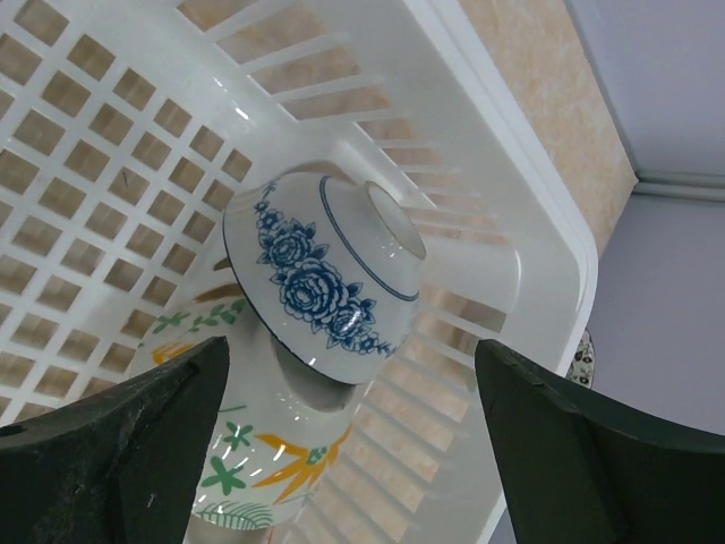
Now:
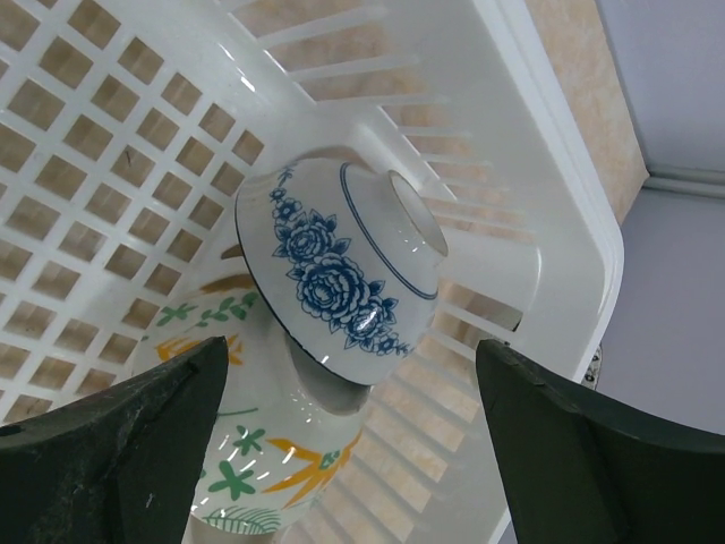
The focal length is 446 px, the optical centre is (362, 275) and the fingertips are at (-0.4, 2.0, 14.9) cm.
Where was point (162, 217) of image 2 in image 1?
[157, 232]
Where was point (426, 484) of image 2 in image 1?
[418, 484]
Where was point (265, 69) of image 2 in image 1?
[250, 93]
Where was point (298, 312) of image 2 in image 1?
[281, 314]
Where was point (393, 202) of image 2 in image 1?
[369, 210]
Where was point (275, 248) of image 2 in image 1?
[259, 256]
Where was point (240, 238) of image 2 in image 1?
[227, 248]
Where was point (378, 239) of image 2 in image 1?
[356, 245]
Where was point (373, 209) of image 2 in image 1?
[350, 217]
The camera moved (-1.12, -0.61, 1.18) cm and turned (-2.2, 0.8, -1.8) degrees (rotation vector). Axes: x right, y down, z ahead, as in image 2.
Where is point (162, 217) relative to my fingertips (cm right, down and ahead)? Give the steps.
Same point in image 1: (157, 232)
Lens distortion: small
With the camera's turn undone = (157, 232) rotated by (2.2, -0.8, 1.8) degrees = (150, 208)
Parallax in x = 150 - 162 = -12 px
Pixels from centre = 150 - 362 = -212 px
Depth = (focal length * move right - pixels from centre * move ahead) / parallax = (446 * (-1.12) - (-212) * 1.18) / (-12) = (-499.52 - (-250.16)) / (-12) = -249.36 / (-12) = 20.8 cm
Right of the camera = (x - centre x) * depth / focal length = (162 - 362) * 20.8 / 446 = -9.3 cm
Down from the camera = (y - centre y) * depth / focal length = (217 - 275) * 20.8 / 446 = -2.7 cm
From the fingertips = (right, down, depth) - fingertips = (-9.3, -2.7, 20.8) - (-0.4, 2.0, 14.9) = (-8.9, -4.7, 5.9) cm
Is that point where the fingertips would close? no
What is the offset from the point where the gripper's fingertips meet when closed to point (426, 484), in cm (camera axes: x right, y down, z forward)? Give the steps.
Same point in image 1: (418, 484)
Lens distortion: small
With the camera's turn undone = (418, 484) rotated by (2.2, -0.8, 1.8) degrees = (405, 465)
Parallax in x = 405 - 426 = -21 px
Pixels from centre = 405 - 362 = 43 px
Depth = (focal length * move right - pixels from centre * move ahead) / parallax = (446 * (-1.12) - 43 * 1.18) / (-21) = (-499.52 - 50.74) / (-21) = -550.26 / (-21) = 26.2 cm
Right of the camera = (x - centre x) * depth / focal length = (426 - 362) * 26.2 / 446 = 3.8 cm
Down from the camera = (y - centre y) * depth / focal length = (484 - 275) * 26.2 / 446 = 12.3 cm
From the fingertips = (right, down, depth) - fingertips = (3.8, 12.3, 26.2) - (-0.4, 2.0, 14.9) = (4.2, 10.3, 11.3) cm
Is that point where the fingertips would close? no
